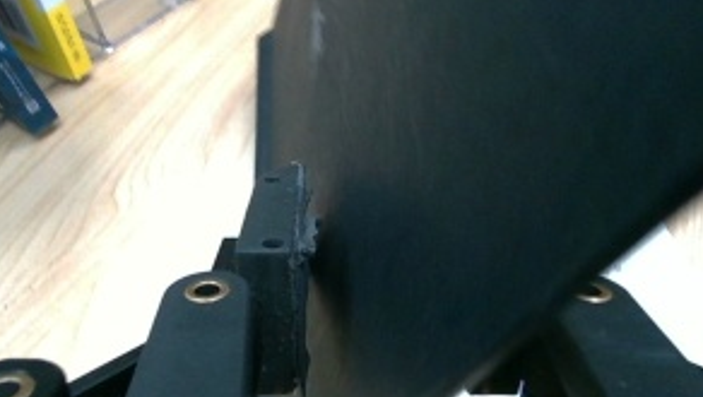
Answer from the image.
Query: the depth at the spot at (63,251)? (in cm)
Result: 20.8 cm.
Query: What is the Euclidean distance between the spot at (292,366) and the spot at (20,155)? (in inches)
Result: 8.8 in.
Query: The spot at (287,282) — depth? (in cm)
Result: 8.2 cm.
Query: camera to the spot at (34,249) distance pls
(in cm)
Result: 20.8 cm.
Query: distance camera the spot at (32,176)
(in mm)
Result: 236 mm.
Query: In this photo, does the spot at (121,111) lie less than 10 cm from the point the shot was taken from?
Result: No.
